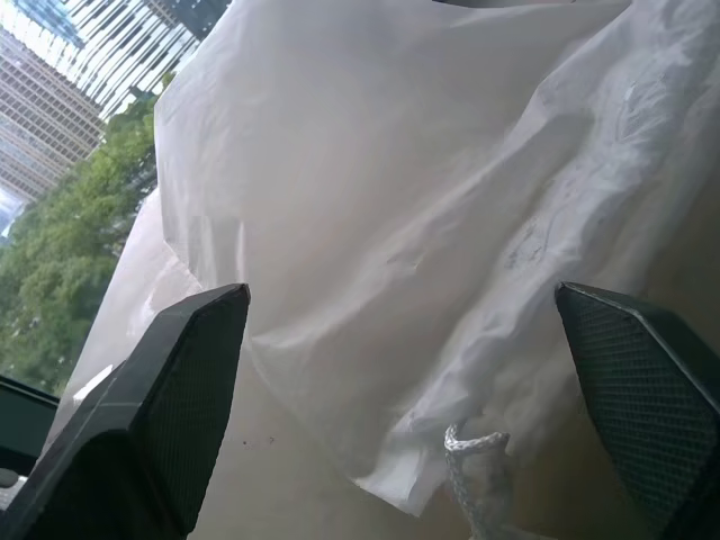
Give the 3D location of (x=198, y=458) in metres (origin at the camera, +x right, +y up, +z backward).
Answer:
(-0.026, -0.030, -0.072)

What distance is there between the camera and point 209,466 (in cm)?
7.7

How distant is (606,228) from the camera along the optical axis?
0.094 metres

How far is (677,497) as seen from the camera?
6.3 centimetres

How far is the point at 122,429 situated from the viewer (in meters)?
0.055

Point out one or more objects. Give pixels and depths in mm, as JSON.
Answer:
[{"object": "translucent white drawstring bag", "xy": [451, 225], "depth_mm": 121}]

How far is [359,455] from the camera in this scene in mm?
102

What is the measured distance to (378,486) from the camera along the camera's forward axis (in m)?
0.088

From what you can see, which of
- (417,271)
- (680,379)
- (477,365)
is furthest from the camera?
(417,271)

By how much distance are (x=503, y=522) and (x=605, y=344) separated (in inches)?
1.43

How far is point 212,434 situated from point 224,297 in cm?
2.6

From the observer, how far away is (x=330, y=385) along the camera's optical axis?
116mm

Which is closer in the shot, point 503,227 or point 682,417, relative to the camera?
point 682,417

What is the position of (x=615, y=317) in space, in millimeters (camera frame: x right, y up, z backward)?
(43, -8, -76)

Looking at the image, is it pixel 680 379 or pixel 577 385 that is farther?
pixel 577 385

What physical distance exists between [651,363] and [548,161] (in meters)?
0.066

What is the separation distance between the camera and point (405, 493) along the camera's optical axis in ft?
0.270
